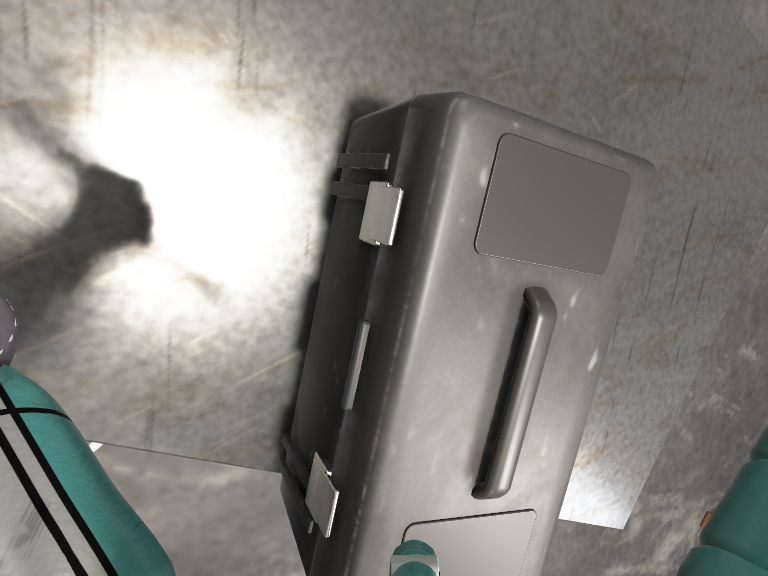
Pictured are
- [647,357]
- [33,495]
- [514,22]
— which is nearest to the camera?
[33,495]

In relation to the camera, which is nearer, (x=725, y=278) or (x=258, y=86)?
(x=258, y=86)

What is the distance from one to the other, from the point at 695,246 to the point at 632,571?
7.237ft

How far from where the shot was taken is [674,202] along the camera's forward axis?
0.677 meters

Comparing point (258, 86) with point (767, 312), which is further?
point (767, 312)

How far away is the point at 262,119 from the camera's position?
42.6 centimetres

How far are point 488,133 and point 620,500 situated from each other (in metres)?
0.706

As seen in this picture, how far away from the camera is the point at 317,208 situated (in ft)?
1.524

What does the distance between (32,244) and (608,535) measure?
7.953 ft

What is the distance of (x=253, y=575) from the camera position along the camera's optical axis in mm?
1430

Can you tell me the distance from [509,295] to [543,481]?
174 millimetres

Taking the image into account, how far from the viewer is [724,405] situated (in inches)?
91.15

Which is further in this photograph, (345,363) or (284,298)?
(284,298)

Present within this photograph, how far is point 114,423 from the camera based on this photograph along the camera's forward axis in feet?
1.414

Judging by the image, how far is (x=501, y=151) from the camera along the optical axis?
320mm

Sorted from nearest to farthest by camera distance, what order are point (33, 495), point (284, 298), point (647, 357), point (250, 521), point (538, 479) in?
point (33, 495)
point (538, 479)
point (284, 298)
point (647, 357)
point (250, 521)

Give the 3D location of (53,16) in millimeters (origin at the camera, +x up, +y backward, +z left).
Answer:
(190, -350, 231)

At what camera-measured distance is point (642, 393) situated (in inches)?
29.34

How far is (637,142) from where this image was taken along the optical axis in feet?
2.039

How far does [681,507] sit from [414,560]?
278.8 centimetres

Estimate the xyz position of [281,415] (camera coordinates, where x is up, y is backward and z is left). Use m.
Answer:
(-0.127, -0.498, 0.102)

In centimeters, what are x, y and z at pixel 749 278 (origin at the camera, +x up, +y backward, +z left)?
(4.1, -216.3, -157.9)

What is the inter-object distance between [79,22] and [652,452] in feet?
2.943
